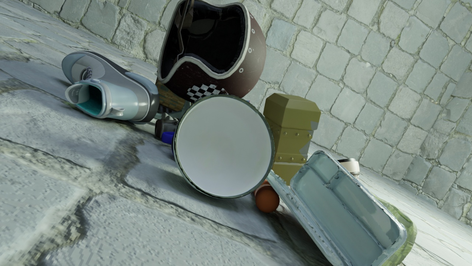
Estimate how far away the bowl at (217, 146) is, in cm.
51.3
